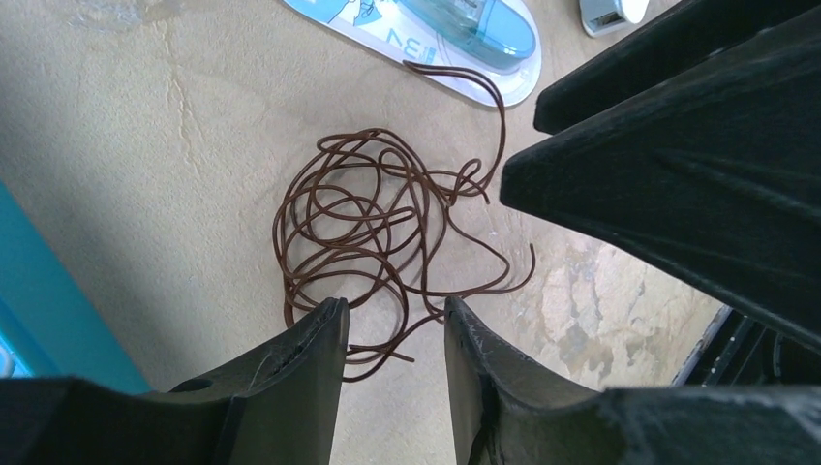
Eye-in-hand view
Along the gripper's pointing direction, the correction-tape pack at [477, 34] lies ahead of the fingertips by 13.7 cm.
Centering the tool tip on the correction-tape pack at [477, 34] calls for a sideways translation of 3.9 cm to the right.
